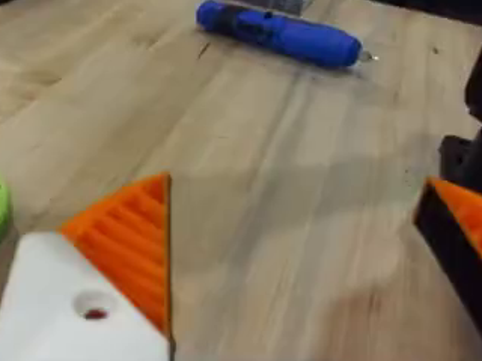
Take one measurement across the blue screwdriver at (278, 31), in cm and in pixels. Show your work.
Actual size ≈ 22.3 cm
Edges: (200, 6), (369, 60)
Size in pixels = √((369 - 200)² + (60 - 6)²) = 177 px
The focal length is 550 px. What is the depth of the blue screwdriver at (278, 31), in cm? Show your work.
Distance from the camera = focal length · actual size / size in pixels = 550 · 22.3 / 177 = 69.3 cm
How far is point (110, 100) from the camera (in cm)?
54.7
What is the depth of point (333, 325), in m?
0.355
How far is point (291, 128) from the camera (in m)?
0.542
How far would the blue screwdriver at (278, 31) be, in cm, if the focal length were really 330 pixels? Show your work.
Distance from the camera = focal length · actual size / size in pixels = 330 · 22.3 / 177 = 41.6 cm
